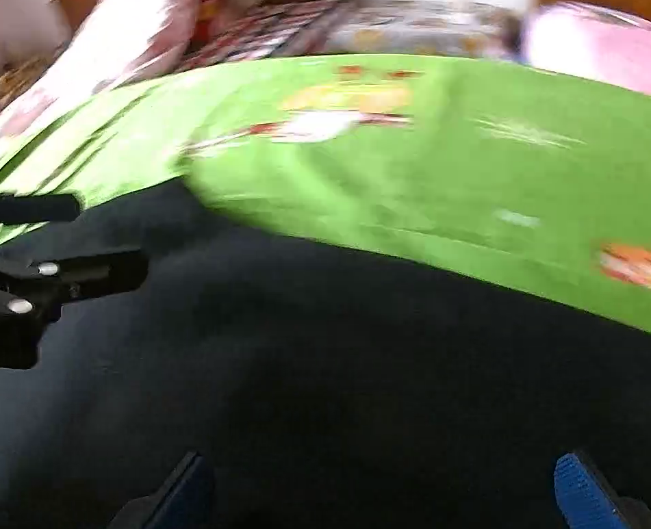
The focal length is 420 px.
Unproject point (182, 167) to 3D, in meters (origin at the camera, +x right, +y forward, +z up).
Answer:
(-0.105, 0.297, 0.074)

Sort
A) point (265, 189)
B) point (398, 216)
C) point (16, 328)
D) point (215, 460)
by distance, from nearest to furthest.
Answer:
point (16, 328) → point (215, 460) → point (398, 216) → point (265, 189)

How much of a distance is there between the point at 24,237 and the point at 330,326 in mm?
249

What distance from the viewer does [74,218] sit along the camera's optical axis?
230 mm

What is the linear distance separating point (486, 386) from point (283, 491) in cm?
7.1

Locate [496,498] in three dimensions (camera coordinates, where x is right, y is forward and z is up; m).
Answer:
(0.047, 0.098, -0.064)

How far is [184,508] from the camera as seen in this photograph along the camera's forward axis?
0.084 m

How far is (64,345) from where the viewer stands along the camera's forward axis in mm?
178

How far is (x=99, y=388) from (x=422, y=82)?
31.3 centimetres

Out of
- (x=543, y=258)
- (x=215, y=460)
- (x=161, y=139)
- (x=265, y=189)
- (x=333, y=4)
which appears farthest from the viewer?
(x=333, y=4)

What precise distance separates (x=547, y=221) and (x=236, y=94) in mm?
295

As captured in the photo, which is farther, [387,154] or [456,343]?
[387,154]

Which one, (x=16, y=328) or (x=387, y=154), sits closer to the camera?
(x=16, y=328)

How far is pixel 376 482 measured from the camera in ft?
0.360

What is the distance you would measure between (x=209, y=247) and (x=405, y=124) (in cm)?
16.2

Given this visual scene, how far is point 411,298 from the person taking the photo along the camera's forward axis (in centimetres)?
14.5

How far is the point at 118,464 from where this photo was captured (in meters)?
0.131

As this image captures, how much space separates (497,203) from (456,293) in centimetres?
9.4

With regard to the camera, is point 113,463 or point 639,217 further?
point 639,217

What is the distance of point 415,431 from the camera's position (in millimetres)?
119

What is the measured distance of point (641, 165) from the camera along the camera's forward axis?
0.730 ft

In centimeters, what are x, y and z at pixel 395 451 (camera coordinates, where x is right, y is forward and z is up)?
(2.0, 11.6, -5.5)

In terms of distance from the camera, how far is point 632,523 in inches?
2.16
